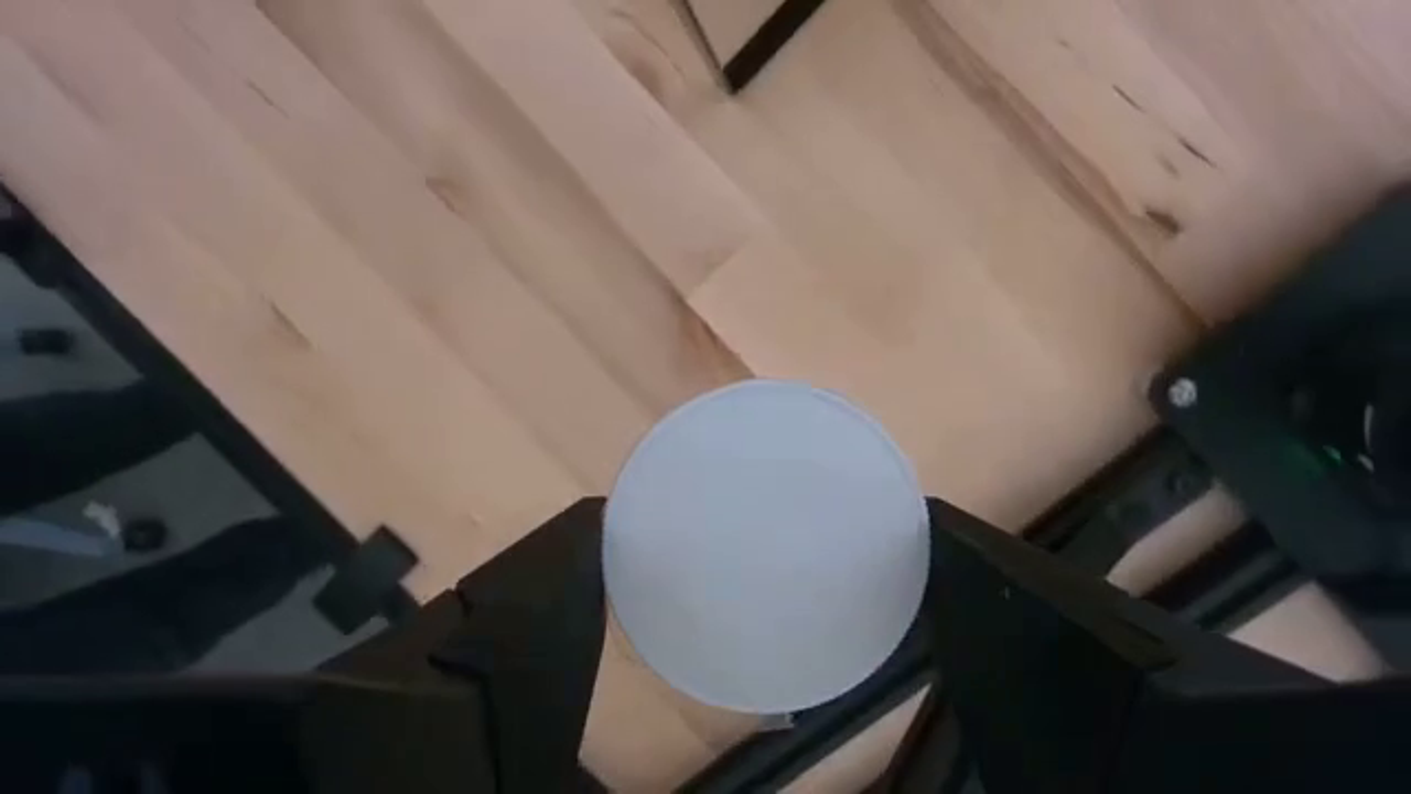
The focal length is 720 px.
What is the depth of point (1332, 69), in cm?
24.6
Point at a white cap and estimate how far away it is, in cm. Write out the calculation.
Position in the image: (766, 532)
Endpoints: (767, 382), (767, 713)
Size in the image = 713 - 382 = 331 px
True size: about 4.5 cm
Distance from the camera = focal length * true size / size in the image = 720 * 4.5 / 331 = 9.8 cm
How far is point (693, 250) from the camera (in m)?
0.290
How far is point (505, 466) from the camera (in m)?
0.320
